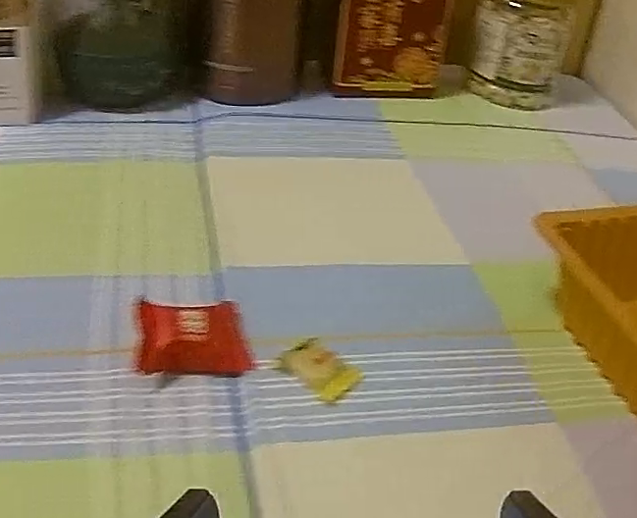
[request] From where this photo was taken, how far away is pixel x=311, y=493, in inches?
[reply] The depth is 13.4in.
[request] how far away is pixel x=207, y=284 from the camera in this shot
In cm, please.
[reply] Depth: 46.2cm.
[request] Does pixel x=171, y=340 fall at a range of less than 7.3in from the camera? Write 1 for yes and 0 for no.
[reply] 0
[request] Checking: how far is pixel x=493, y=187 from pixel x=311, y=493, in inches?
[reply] Close to 13.4in.
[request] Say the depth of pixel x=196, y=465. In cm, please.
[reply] The depth is 34.6cm.
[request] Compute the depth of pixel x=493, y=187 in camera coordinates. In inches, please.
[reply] It's 23.4in away.
